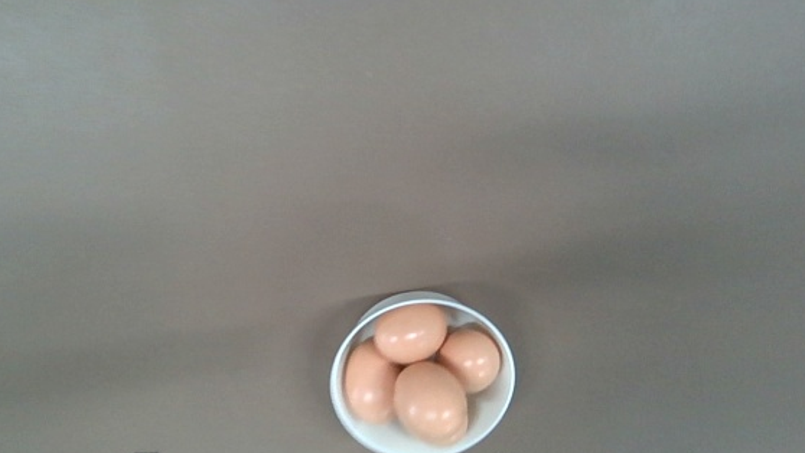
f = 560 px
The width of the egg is 4.4 cm.
